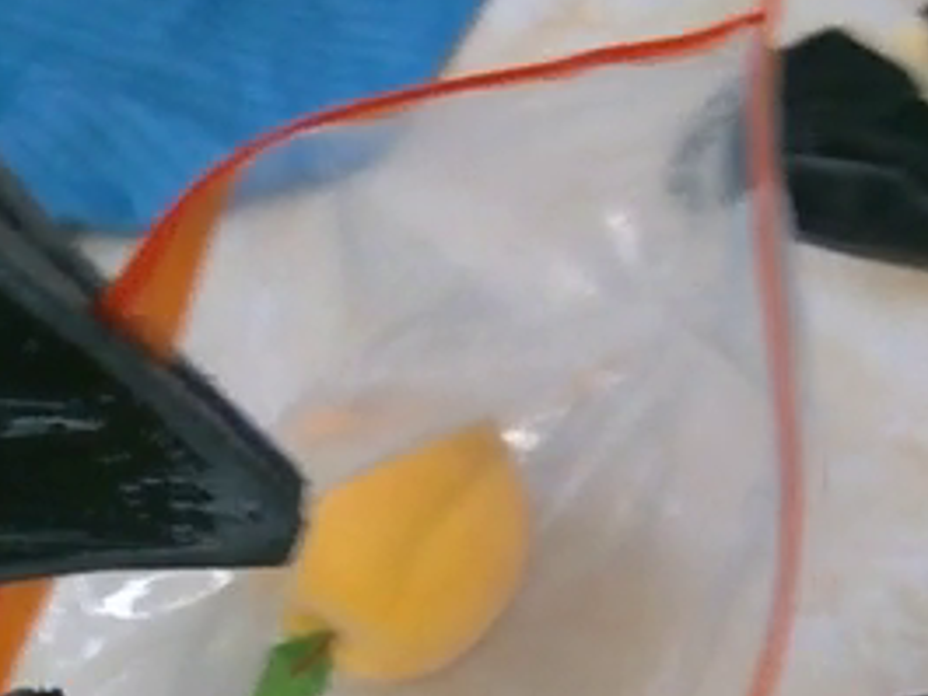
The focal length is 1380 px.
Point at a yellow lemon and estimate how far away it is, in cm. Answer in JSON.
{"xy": [418, 547], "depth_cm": 36.6}
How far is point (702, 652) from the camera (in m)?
0.419
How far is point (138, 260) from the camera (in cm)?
19.4
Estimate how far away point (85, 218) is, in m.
0.531
